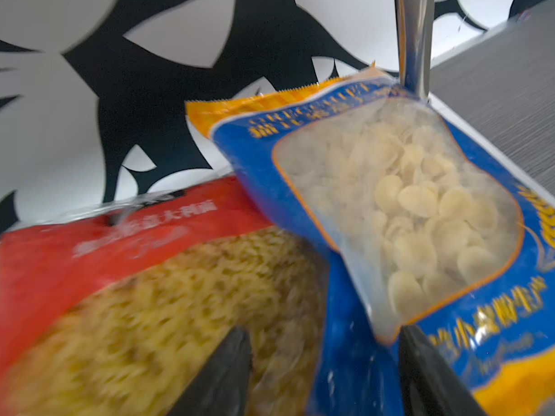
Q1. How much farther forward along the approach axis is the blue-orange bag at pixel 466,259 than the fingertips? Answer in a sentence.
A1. The approach depth from the fingertips to the blue-orange bag at pixel 466,259 is about 1.6 in.

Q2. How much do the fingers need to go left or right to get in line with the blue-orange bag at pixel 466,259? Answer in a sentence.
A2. The lateral shift required before the jaws line up with the blue-orange bag at pixel 466,259 is 2.5 in to the right.

